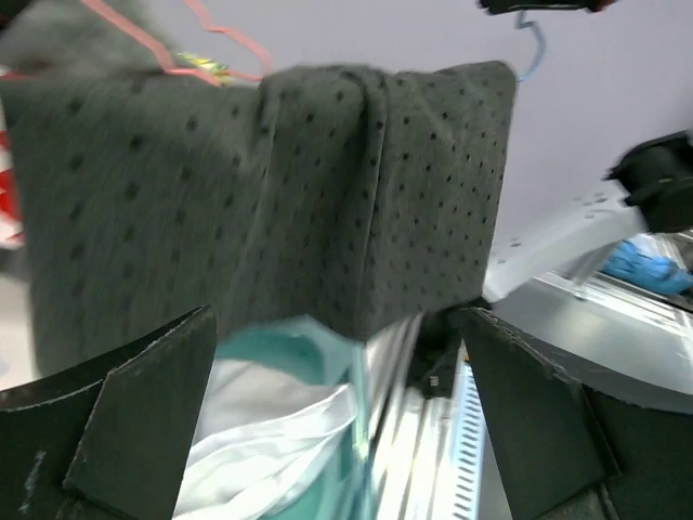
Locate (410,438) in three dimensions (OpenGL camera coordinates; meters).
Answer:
(0.079, -0.220, -0.532)

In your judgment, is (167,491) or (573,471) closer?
(573,471)

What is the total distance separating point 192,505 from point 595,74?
78.6 centimetres

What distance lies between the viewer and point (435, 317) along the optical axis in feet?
2.030

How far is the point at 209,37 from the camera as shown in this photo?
2.600ft

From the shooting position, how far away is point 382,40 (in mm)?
711

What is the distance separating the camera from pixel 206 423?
1.451 ft

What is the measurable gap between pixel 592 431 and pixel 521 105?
29.59 inches

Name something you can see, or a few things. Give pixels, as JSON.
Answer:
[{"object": "skirt", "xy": [272, 184]}]

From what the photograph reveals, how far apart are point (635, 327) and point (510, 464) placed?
0.861 meters

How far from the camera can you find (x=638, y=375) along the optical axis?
711 millimetres

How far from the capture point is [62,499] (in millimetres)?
70

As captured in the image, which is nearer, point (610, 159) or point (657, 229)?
point (657, 229)

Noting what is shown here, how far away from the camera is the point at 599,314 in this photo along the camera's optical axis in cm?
80.6

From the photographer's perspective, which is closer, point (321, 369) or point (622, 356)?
point (321, 369)

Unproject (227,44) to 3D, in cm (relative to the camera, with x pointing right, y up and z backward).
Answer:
(-22.8, 41.4, -79.2)

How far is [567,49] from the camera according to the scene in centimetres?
64.8
